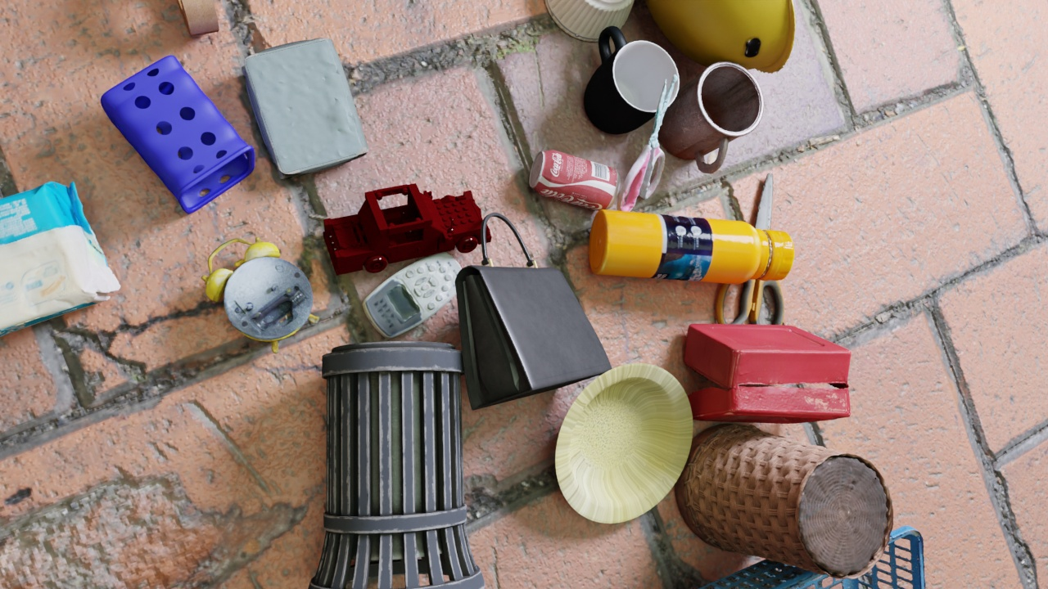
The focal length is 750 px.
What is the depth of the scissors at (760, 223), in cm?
96.9
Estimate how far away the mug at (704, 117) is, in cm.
91.0
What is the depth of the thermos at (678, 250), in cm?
89.1
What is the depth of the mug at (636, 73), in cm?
88.6
